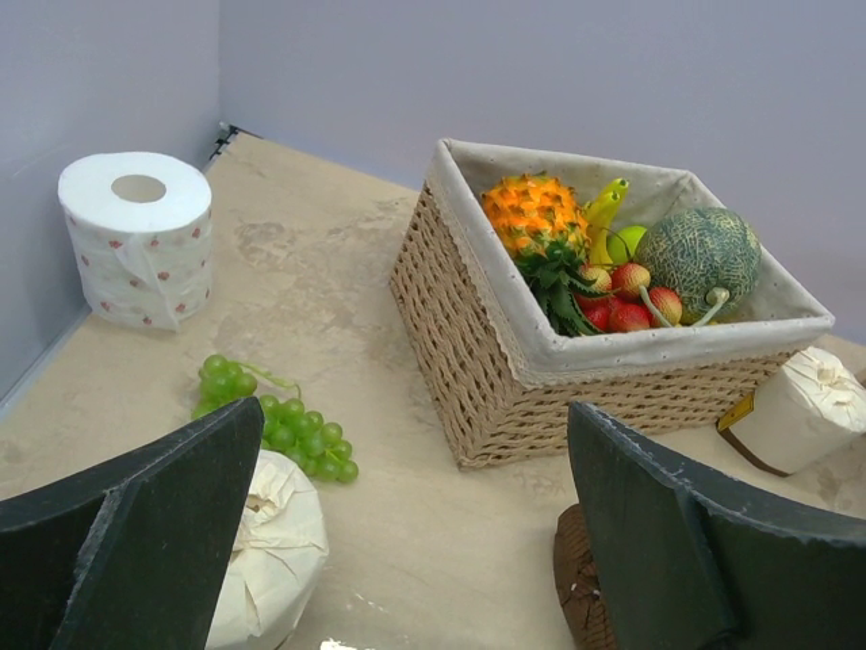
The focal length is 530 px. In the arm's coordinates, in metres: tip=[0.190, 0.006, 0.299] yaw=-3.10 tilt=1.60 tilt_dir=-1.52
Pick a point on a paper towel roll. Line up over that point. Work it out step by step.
Paper towel roll: pixel (137, 206)
Going straight down, the gripper lands: below the picture
Offset right in the picture ≈ -0.186 m
Offset up in the picture ≈ 0.270 m
Picture right, in the arm's axes = (cos(yaw), sin(yaw)) = (cos(-3.10), sin(-3.10)) = (-0.999, -0.042)
Picture up, in the arm's axes = (-sin(yaw), cos(yaw)) = (0.042, -0.999)
Move = offset right * picture right + offset up * picture up = -0.186 * (-0.999, -0.042) + 0.270 * (0.042, -0.999) = (0.197, -0.262) m
New position = tip + move = (0.190, 0.006) + (0.197, -0.262) = (0.387, -0.256) m
Distance to move = sqrt(0.197^2 + (-0.262)^2) = 0.328 m
Lined up before the move (within 0.02 m)? 0.328 >= 0.02, so no
